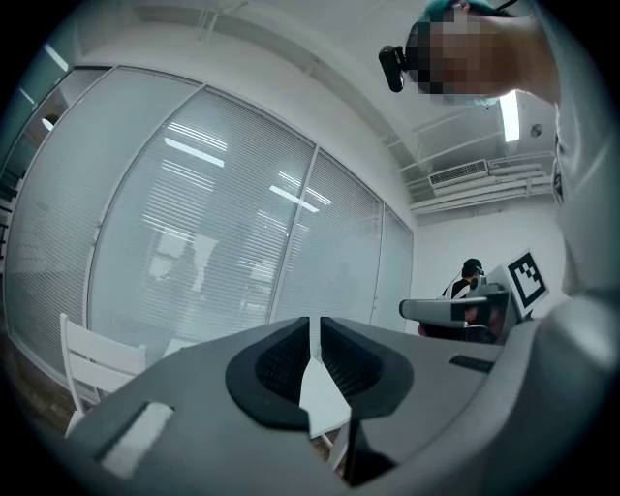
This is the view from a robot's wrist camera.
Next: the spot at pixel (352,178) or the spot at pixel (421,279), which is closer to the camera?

spot at pixel (352,178)

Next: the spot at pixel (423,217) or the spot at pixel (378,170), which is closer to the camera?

spot at pixel (378,170)

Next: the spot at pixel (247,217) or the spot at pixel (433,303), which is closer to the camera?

spot at pixel (433,303)

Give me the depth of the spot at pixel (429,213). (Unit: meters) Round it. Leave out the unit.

2.3

